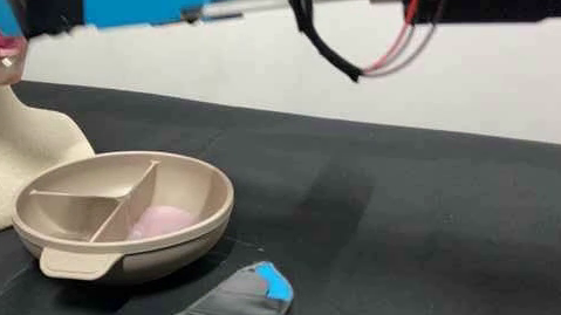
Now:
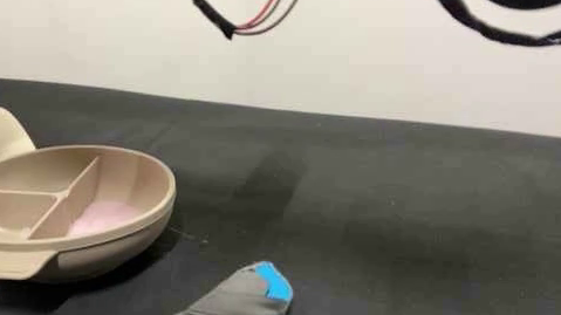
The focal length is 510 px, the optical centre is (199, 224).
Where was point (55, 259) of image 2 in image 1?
[120, 262]
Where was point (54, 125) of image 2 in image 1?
[109, 131]
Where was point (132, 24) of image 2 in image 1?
[186, 32]
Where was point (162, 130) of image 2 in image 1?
[214, 138]
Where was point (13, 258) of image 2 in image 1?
[81, 259]
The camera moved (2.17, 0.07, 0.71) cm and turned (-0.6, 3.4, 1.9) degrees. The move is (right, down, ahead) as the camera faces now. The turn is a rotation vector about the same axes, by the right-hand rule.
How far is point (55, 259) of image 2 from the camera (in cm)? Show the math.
Match in image 1: (120, 262)
Lens distortion: small
Corrected for the turn = (120, 262) rotated by (0.6, -3.4, -1.9) degrees = (90, 260)
Disparity in x = 90 - 55 = 35 px
Pixels from centre = 90 - 199 = -109 px
Depth = (focal length * move right - pixels from centre * move ahead) / disparity = (510 * 2.17 - (-109) * 0.71) / 35 = (1106.7 - (-77.39)) / 35 = 1184.09 / 35 = 33.8 cm
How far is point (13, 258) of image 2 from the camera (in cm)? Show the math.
Match in image 1: (81, 259)
Lens distortion: small
Corrected for the turn = (81, 259) rotated by (0.6, -3.4, -1.9) degrees = (50, 259)
Disparity in x = 50 - 13 = 37 px
Pixels from centre = 50 - 199 = -149 px
Depth = (focal length * move right - pixels from centre * move ahead) / disparity = (510 * 2.17 - (-149) * 0.71) / 37 = (1106.7 - (-105.79)) / 37 = 1212.49 / 37 = 32.8 cm
